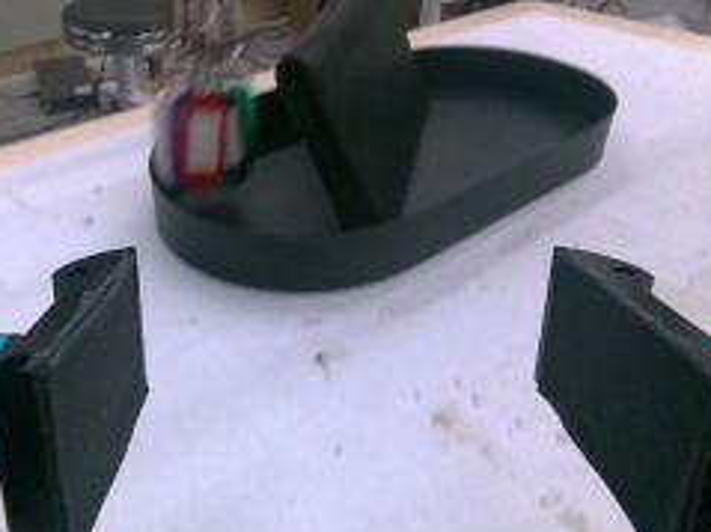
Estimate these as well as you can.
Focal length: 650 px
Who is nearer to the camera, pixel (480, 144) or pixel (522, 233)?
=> Pixel (522, 233).
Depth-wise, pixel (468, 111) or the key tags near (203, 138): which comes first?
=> The key tags near (203, 138).
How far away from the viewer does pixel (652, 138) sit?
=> About 17.0 inches.
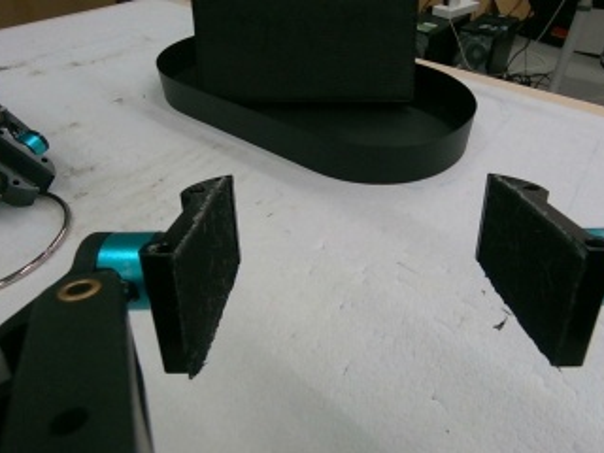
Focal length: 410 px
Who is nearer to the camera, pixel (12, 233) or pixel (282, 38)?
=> Pixel (12, 233).
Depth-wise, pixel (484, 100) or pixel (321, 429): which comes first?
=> Pixel (321, 429).
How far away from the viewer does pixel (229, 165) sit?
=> About 11.7 inches.
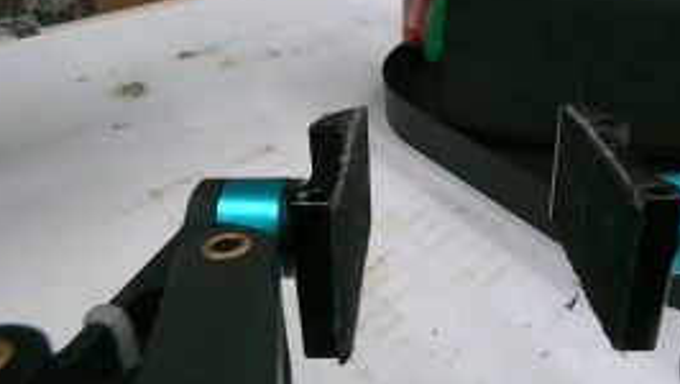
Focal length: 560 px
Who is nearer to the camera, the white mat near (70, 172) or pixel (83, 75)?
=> The white mat near (70, 172).
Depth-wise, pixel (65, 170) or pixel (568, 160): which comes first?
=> Pixel (568, 160).
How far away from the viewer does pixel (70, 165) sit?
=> About 14.1 inches.
